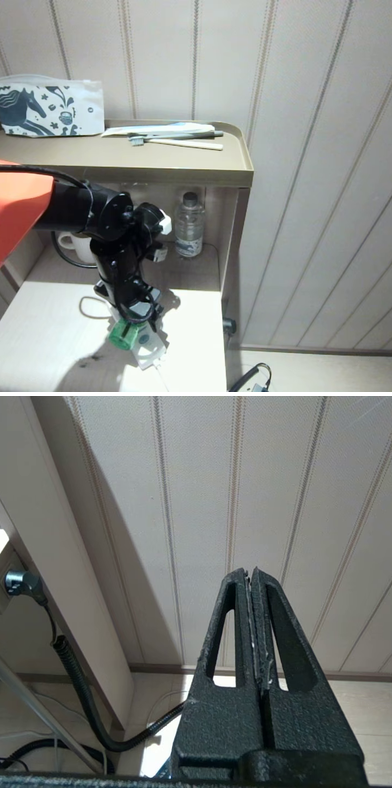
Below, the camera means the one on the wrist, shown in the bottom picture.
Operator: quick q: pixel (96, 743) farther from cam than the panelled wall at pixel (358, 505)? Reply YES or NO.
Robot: YES
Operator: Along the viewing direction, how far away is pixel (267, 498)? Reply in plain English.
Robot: The depth of pixel (267, 498) is 24.1 inches.
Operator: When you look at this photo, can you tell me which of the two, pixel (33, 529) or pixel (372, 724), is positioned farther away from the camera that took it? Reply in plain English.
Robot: Comparing pixel (33, 529) with pixel (372, 724), the object at greater depth is pixel (372, 724).
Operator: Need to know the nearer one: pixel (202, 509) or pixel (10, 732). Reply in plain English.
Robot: Pixel (202, 509) and pixel (10, 732) differ in depth, and the closer of them is pixel (202, 509).
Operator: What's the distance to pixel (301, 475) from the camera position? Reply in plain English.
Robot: Pixel (301, 475) has a depth from the camera of 22.5 inches.
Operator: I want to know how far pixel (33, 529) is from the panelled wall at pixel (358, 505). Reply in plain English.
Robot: The actual distance between pixel (33, 529) and the panelled wall at pixel (358, 505) is close to 20.5 inches.
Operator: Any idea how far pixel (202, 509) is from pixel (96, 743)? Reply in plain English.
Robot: Measured in 3D, the distance from pixel (202, 509) to pixel (96, 743) is 30.1 inches.
